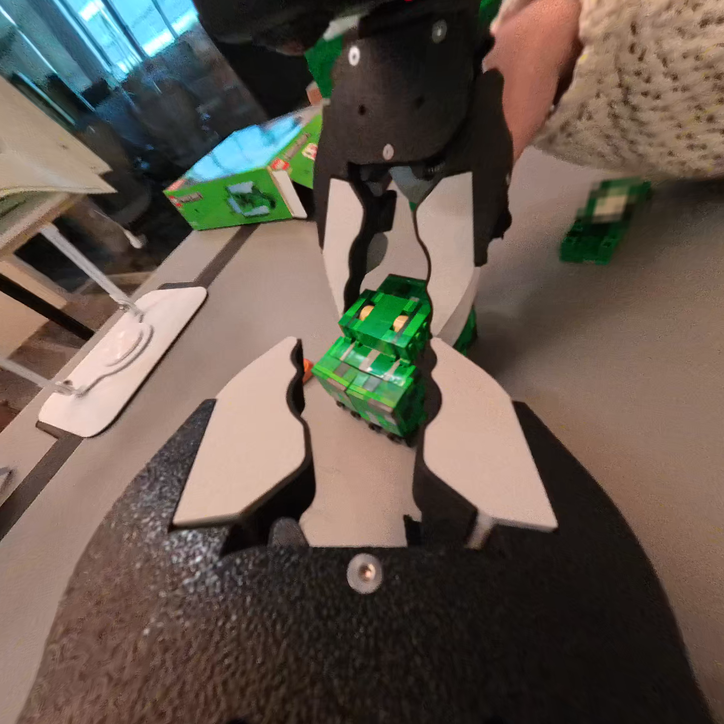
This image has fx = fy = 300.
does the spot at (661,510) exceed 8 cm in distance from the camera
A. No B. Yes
B.

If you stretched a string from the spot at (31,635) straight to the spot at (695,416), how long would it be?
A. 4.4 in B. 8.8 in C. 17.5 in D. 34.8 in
C.

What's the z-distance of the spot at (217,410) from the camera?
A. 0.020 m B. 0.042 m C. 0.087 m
C.

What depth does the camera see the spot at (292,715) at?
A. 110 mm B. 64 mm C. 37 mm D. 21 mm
C.

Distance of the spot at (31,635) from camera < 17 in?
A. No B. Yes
B.

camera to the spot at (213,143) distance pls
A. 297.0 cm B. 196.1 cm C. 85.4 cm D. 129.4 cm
A.

